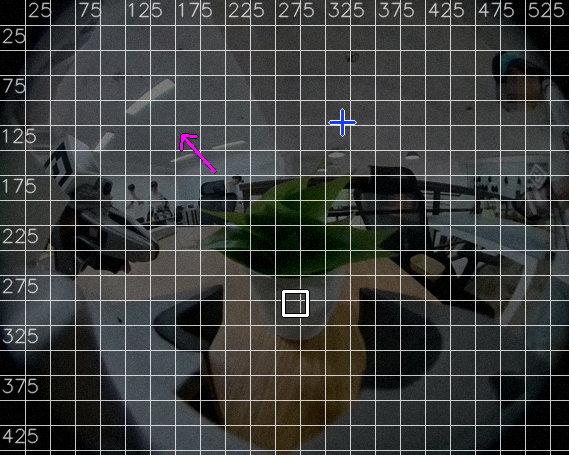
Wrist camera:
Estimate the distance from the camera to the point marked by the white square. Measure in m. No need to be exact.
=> 0.1 metres
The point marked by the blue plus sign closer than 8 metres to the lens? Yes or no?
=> yes
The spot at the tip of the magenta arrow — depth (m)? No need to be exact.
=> 3.6 metres
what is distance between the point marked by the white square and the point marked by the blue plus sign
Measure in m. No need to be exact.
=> 5.4 metres
